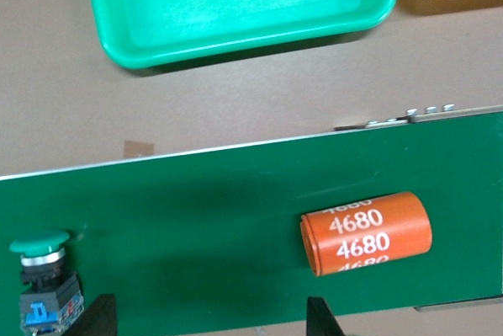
> Check whether the green button sits less than 300 mm away from the jaw tips.
yes
